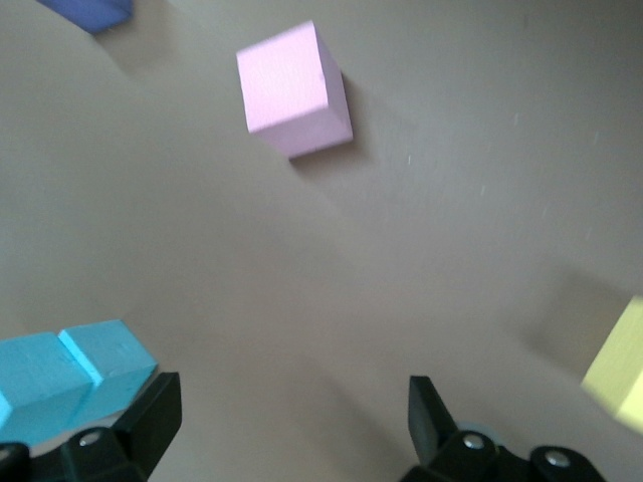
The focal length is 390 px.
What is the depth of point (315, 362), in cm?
30.8
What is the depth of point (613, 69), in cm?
25.1
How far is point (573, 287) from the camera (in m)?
0.250
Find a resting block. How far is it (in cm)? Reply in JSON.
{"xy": [288, 72], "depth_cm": 26.5}
